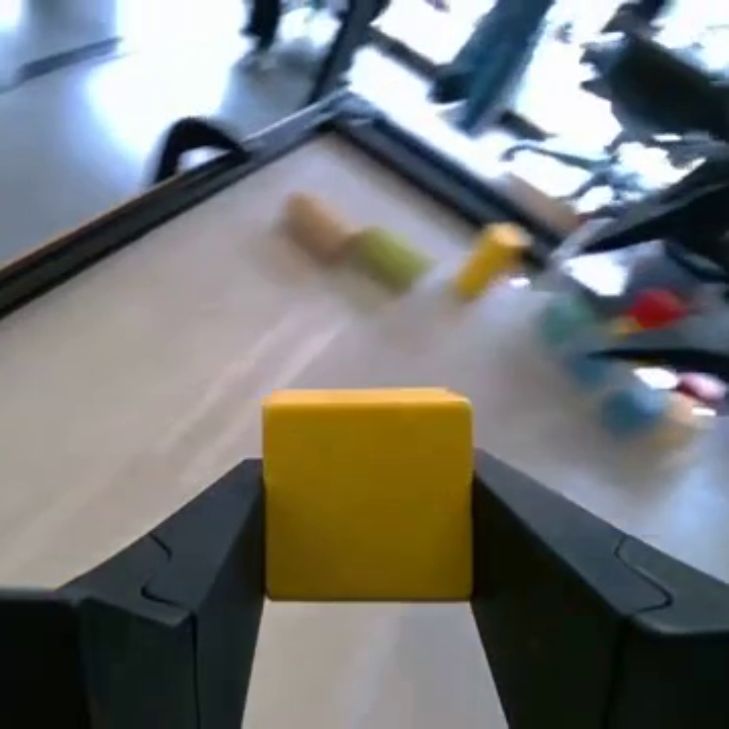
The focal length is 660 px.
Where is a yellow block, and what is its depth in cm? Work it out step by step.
Pixel: (367, 448)
Endpoints: (367, 391), (367, 598)
Size in pixels = 598 - 391 = 207 px
True size ~ 3.0 cm
Distance from the camera = focal length * true size / size in pixels = 660 * 3.0 / 207 = 9.6 cm
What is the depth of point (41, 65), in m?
2.18
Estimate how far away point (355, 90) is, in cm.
71.4
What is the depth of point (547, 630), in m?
0.07
